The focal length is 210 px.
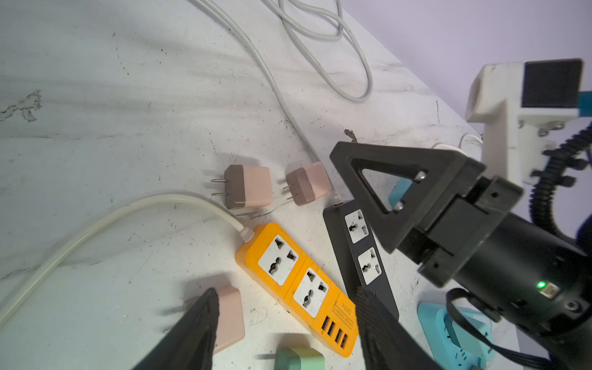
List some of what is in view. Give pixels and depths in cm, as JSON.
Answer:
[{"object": "black power strip", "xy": [358, 253], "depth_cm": 26.4}]

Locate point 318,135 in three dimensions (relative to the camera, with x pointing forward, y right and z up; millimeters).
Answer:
(318, 42, 66)

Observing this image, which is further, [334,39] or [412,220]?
[334,39]

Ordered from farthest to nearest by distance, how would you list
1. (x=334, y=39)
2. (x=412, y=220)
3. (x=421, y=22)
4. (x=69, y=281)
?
(x=421, y=22) > (x=334, y=39) > (x=69, y=281) > (x=412, y=220)

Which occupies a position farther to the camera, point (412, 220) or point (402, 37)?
point (402, 37)

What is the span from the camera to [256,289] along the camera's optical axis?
0.220m

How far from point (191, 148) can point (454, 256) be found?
0.765 feet

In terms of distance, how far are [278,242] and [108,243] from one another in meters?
0.145

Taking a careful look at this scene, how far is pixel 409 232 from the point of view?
0.476 feet

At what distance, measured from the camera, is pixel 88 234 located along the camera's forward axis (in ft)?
0.533

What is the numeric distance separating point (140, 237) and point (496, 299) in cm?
26.1

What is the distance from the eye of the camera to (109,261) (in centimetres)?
16.8

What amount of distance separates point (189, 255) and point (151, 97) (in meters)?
0.153

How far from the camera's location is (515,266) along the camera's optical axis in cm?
11.8

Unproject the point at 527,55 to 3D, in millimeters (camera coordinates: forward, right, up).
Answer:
(497, 566, 281)

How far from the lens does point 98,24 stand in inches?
7.94

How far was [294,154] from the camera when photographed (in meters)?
0.285

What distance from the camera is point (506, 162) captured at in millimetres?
132
